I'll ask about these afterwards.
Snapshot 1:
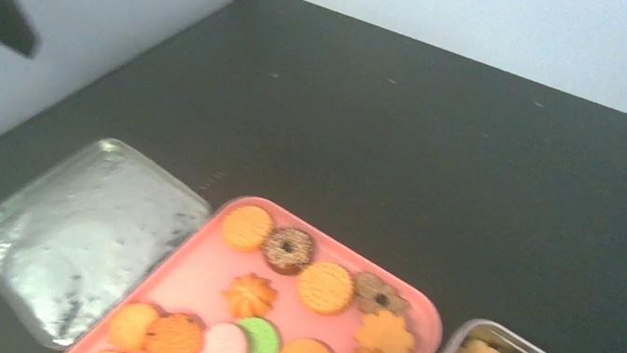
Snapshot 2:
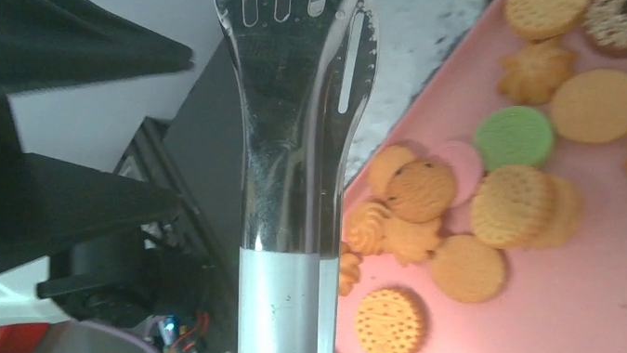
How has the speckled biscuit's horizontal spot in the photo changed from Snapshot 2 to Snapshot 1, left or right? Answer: left
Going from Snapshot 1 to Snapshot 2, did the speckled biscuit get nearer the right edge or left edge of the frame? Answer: right edge
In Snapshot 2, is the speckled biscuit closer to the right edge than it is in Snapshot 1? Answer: yes
